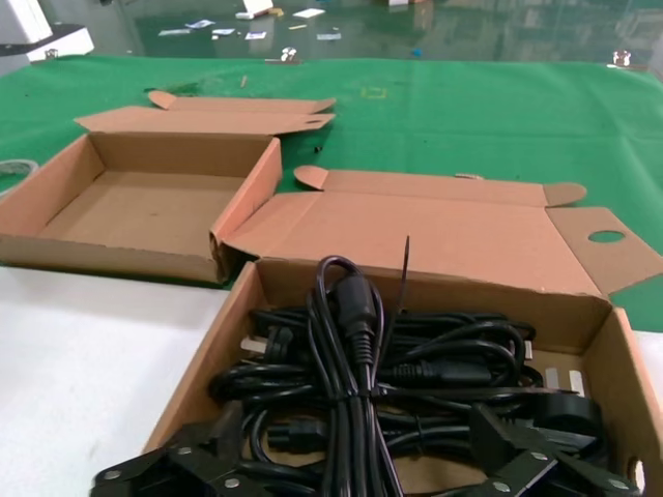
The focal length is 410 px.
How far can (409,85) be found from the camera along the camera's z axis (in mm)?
658

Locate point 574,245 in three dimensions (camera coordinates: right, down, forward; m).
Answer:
(0.202, -0.004, 0.338)

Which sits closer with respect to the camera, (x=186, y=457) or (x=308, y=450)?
(x=186, y=457)

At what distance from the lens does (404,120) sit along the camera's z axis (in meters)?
0.573

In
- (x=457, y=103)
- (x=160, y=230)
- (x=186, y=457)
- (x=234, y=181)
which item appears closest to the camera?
(x=186, y=457)

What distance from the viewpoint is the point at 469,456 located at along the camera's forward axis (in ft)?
0.781

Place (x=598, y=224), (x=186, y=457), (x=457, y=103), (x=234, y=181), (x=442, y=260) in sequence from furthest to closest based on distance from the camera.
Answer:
(x=457, y=103), (x=234, y=181), (x=598, y=224), (x=442, y=260), (x=186, y=457)

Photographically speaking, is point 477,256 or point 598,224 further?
point 598,224

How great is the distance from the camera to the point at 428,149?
20.24 inches

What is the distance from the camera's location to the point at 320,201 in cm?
42.2

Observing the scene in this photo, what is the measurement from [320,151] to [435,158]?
0.472 feet

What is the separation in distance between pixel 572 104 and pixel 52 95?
84.5cm

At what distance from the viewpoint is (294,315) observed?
0.948 feet

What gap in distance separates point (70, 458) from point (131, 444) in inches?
1.41

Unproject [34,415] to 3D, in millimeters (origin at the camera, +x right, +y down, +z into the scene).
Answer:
(-203, 112, 272)

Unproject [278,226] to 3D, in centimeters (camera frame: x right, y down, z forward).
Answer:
(-5.0, -2.2, 36.7)

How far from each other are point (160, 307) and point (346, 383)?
0.191m

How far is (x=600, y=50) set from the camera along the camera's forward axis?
8.950 ft

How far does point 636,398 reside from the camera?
215 millimetres

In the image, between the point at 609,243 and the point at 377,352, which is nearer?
the point at 377,352

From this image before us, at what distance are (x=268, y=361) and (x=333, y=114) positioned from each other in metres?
0.404

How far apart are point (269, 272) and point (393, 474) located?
0.169 metres

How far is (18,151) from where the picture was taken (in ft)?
1.809
